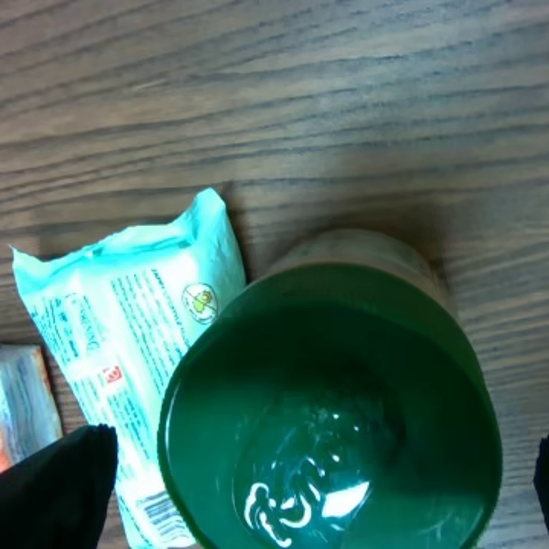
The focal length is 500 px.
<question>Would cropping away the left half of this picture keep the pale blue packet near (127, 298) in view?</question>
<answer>No</answer>
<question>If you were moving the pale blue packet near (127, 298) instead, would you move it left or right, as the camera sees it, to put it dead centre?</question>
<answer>Right</answer>
